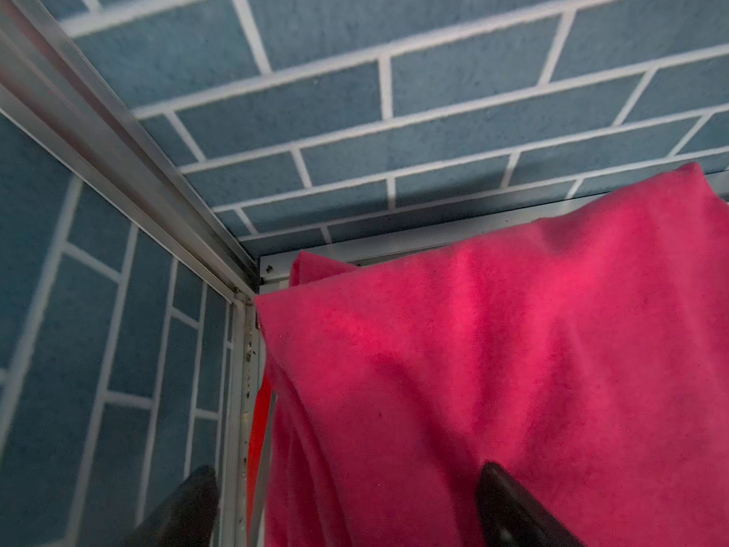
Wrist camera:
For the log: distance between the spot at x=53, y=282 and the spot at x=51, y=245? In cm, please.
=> Somewhere around 1.8 cm.
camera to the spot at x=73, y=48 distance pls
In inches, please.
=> Roughly 5.4 in from the viewpoint.
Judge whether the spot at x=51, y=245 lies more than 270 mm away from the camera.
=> no
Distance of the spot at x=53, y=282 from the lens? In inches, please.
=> Roughly 5.9 in from the viewpoint.
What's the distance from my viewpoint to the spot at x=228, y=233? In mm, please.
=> It's roughly 263 mm from the lens.
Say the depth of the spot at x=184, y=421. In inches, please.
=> Close to 8.9 in.
